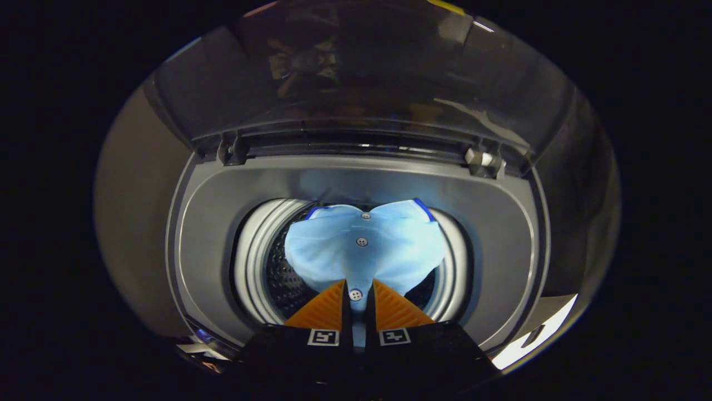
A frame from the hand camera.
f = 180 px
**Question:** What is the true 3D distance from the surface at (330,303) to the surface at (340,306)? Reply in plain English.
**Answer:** Roughly 0.8 centimeters.

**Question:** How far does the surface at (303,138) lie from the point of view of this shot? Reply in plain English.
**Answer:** Looks like 19.8 centimeters.

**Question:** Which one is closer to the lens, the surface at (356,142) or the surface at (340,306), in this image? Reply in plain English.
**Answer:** It looks like the surface at (340,306) is nearer.

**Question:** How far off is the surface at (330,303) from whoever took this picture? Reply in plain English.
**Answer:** Approximately 10.6 centimeters.

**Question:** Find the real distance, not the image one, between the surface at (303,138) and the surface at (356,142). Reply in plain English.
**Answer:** It comes to 6.6 centimeters.

